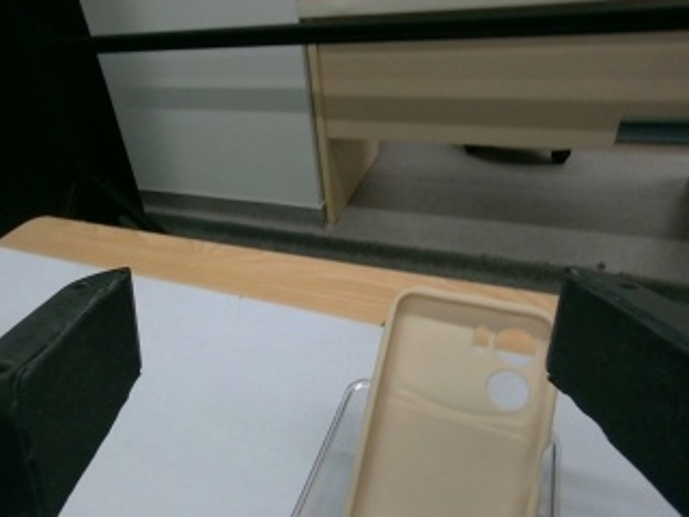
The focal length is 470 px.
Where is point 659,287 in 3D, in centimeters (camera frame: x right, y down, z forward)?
(82.9, 7.7, 131.3)

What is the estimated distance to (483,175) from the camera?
1.870 m

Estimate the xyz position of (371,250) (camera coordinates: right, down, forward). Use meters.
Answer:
(0.083, -0.024, 1.523)

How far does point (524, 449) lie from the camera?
21.7 cm

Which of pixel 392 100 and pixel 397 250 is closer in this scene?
pixel 392 100

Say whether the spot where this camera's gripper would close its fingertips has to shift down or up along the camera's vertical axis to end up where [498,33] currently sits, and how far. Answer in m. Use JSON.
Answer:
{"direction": "up", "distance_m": 0.415}

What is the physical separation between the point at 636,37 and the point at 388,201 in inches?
34.50

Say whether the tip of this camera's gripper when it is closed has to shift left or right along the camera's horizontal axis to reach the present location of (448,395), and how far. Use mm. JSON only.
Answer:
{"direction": "right", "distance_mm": 52}

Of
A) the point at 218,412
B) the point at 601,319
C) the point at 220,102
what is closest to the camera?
the point at 601,319

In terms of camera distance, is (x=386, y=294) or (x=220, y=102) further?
(x=220, y=102)

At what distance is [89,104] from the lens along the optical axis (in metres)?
1.340

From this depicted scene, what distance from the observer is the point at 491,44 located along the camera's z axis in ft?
3.864

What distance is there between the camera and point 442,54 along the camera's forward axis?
4.030 feet

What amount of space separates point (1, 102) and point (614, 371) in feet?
5.349

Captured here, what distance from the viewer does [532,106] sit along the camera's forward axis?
1244 mm

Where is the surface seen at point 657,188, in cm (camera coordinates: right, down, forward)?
(106.8, -24.0, 170.2)

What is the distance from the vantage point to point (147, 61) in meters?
1.492

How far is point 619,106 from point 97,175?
4.909ft

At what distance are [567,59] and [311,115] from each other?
68.8 centimetres

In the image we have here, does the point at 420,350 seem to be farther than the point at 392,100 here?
No

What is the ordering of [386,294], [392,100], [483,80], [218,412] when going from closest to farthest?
1. [218,412]
2. [386,294]
3. [483,80]
4. [392,100]

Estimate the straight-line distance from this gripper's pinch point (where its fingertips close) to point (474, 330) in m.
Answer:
0.145

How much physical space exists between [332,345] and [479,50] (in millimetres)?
1071

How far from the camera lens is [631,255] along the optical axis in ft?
4.683

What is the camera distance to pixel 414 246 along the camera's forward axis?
5.012 feet

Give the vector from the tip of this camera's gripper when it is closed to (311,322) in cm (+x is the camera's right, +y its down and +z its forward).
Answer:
(-2.6, 4.6, 27.6)

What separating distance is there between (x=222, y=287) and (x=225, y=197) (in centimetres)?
133.3
